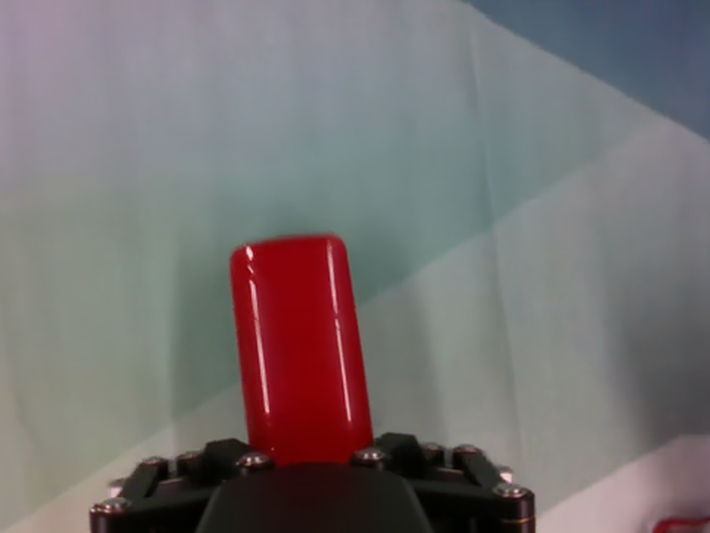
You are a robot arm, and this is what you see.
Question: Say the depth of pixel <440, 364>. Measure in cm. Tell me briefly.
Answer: 29.4 centimeters from the camera.

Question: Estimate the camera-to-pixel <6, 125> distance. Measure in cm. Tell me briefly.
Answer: It's 27.2 centimeters away.

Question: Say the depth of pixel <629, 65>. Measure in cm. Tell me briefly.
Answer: About 29.6 centimeters.

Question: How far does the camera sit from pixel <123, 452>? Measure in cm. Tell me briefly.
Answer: The camera is 28.2 centimeters from pixel <123, 452>.

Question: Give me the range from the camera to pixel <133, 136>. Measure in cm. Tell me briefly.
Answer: Depth: 27.8 centimeters.

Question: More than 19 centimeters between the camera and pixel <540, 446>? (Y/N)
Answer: Y

